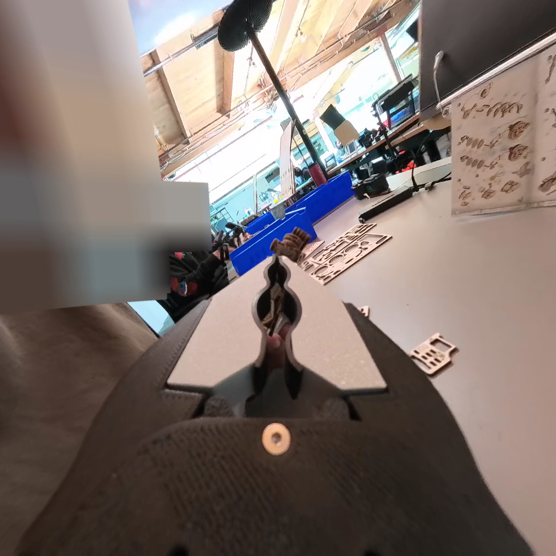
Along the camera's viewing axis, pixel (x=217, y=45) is three hundred seventy-two centimetres out.
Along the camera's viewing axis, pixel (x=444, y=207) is forty-three centimetres out.
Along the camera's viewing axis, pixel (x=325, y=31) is four hundred seventy-nine centimetres out.
